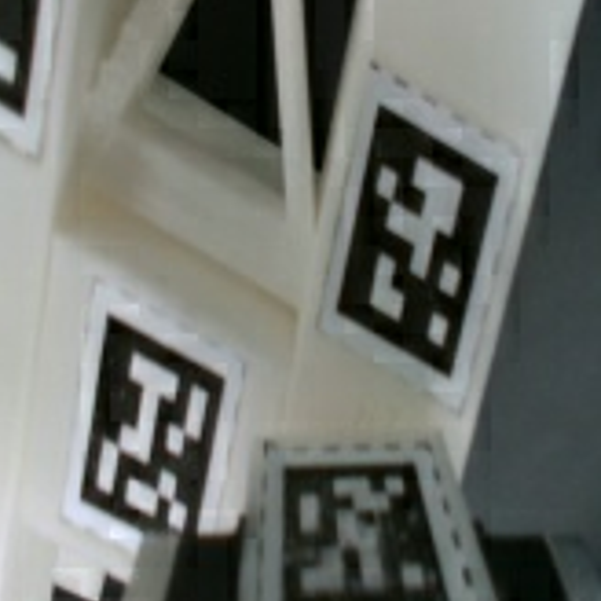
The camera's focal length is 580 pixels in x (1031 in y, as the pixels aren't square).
Where along the depth axis is the surface at column 232, row 254, counting from the camera? Give it in cm. 9.8 centimetres.
is the surface at column 551, row 251 more distant from the lens than the surface at column 23, row 34 Yes.
Camera distance of the surface at column 386, row 327? Give it in cm. 9.2 centimetres.
Let me know the depth of the surface at column 452, row 313. Give it in cm. 9.1 centimetres.
Tell me how far into the scene the surface at column 119, row 16 sits, measured from the camera. Give it in cm. 10.1 centimetres.
distance camera the surface at column 445, row 243
Give it in cm. 8.9 centimetres.
What's the distance between the surface at column 445, row 243 and the surface at column 551, row 251? Give it in cm. 11.8 centimetres.
